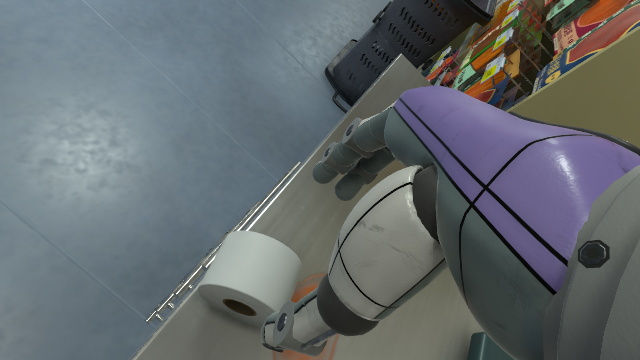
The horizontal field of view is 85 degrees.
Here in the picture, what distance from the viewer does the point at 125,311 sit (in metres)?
0.99

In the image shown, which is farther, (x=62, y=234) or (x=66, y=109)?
(x=66, y=109)

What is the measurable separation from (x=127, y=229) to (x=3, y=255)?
29.0cm

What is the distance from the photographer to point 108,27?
4.502ft

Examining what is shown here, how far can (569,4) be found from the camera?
99.0 centimetres

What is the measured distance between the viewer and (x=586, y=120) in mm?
588

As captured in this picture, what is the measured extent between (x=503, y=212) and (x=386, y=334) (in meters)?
0.30

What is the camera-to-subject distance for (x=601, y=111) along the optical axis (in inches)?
22.45

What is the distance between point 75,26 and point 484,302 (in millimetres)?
1664

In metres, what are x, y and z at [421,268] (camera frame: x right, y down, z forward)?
(0.026, 0.023, 0.090)

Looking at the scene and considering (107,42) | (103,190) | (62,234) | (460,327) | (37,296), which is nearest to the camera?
(460,327)

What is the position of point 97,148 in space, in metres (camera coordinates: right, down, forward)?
(-0.734, -0.104, 1.149)

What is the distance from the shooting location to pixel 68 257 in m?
0.98

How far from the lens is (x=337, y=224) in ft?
1.16

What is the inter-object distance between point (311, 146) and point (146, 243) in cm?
84.3

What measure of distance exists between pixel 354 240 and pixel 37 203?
1216 mm

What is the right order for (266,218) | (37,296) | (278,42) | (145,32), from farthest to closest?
1. (278,42)
2. (145,32)
3. (37,296)
4. (266,218)

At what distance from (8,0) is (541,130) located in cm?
171.7

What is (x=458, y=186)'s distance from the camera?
0.243ft

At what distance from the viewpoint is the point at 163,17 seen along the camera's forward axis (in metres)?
1.54

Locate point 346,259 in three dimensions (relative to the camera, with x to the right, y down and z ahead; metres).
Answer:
(0.008, 0.023, 0.099)

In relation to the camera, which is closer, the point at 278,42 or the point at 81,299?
the point at 81,299
